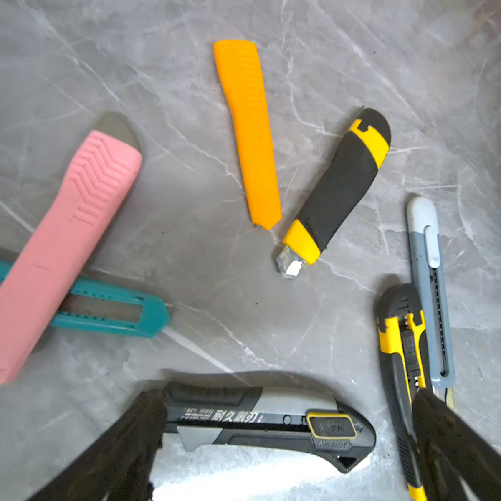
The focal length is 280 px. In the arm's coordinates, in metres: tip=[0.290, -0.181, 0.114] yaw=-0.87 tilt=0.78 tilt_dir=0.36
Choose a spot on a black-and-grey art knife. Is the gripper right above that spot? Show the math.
Black-and-grey art knife: pixel (257, 418)
Spot straight below the gripper: (240, 366)
Offset right in the image ≈ 0.009 m
Offset up in the image ≈ -0.028 m
Image right, in the arm's axes = (cos(yaw), sin(yaw)) = (cos(-0.87), sin(-0.87)) = (0.645, -0.764)
Image up, in the arm's axes = (-sin(yaw), cos(yaw)) = (0.764, 0.645)
Move = offset right · image right + offset up · image up = 0.009 · (0.645, -0.764) + (-0.028) · (0.764, 0.645) = (-0.016, -0.025) m
Target = tip + move = (0.290, -0.181) + (-0.016, -0.025) = (0.274, -0.206) m
Distance to move = √((-0.016)² + (-0.025)²) = 0.030 m
Lined up (within 0.02 m)? 0.030 ≥ 0.02, so no
